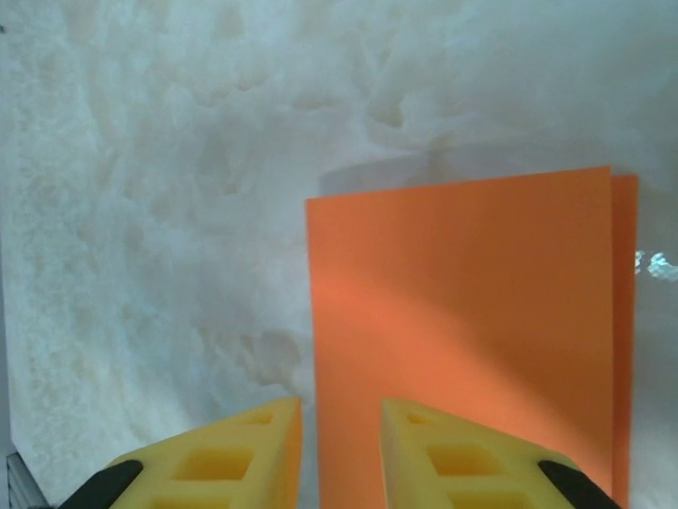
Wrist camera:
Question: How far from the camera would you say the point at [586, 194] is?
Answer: 89 mm.

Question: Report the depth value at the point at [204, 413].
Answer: 217 mm.

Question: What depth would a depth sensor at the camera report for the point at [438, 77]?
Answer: 120 mm.

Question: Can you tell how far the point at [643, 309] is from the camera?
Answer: 93 mm.

